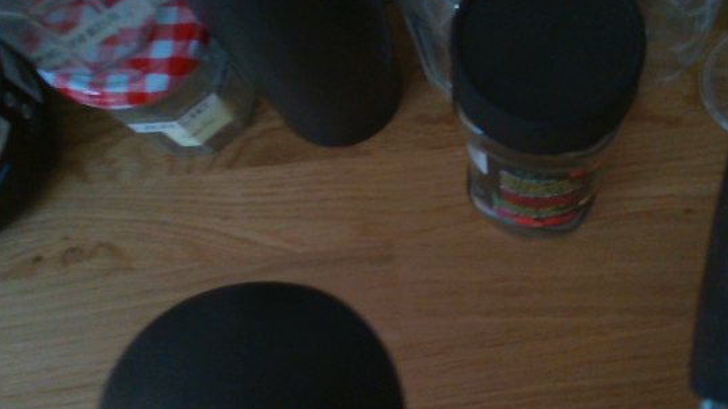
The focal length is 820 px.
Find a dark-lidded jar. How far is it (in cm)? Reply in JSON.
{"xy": [547, 30], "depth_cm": 27.8}
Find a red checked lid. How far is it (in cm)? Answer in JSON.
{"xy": [149, 75], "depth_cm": 36.1}
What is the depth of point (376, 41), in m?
0.37
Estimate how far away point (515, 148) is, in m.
0.29
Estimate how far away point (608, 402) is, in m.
0.40
